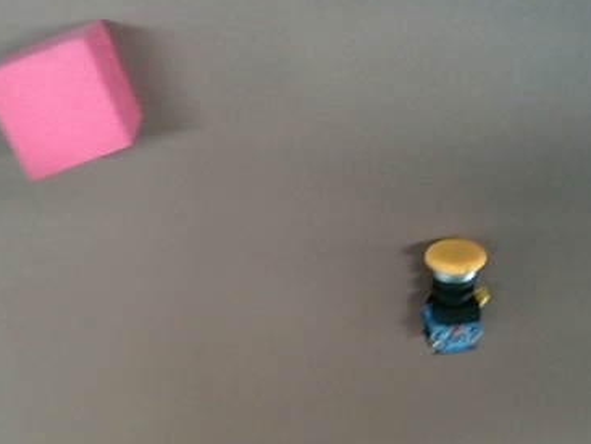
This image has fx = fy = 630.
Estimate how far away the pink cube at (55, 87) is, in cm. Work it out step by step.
Physical span: about 6.2 cm
Edge pixels: (37, 43), (85, 160)
Span in the image = sqrt((85 - 37)^2 + (160 - 43)^2) = 126 px
Distance from the camera = focal length * physical span / span in the image = 630 * 6.2 / 126 = 31.0 cm
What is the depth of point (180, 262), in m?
0.434
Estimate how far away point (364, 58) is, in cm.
37.2
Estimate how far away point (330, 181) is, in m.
0.410
